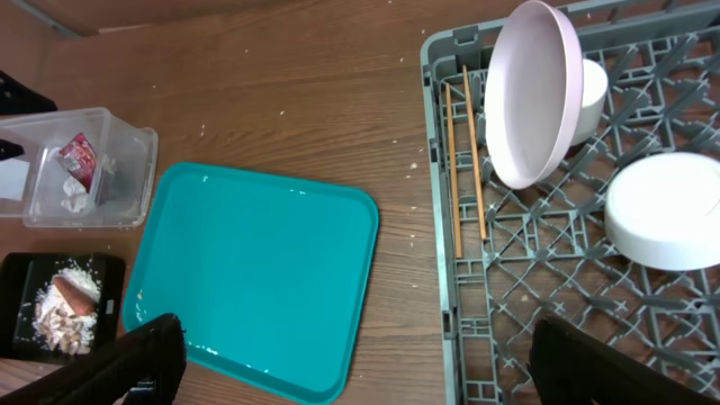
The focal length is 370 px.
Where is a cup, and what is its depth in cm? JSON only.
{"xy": [591, 102], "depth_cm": 35.7}
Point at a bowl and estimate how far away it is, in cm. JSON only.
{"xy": [669, 208], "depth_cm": 33.1}
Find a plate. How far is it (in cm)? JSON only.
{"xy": [534, 95], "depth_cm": 37.1}
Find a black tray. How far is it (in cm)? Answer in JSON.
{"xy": [23, 282], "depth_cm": 71.8}
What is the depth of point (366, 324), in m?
0.497
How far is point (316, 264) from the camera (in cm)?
53.7
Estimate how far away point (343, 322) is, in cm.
50.6
